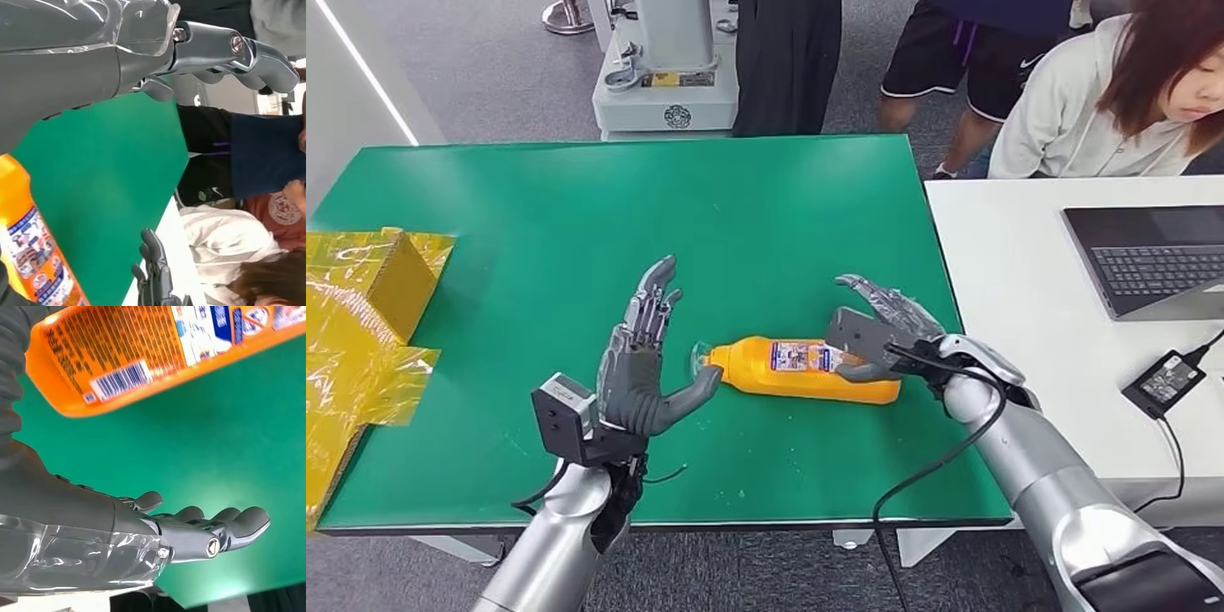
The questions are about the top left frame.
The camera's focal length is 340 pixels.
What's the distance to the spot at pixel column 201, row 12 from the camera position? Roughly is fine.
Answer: 1106 millimeters
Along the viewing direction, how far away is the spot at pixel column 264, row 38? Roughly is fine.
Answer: 1106 millimeters
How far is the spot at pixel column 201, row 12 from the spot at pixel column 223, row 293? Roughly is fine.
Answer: 899 millimeters
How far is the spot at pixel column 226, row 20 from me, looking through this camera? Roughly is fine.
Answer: 1100 millimeters
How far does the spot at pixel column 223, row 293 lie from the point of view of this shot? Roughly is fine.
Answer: 1030 millimeters
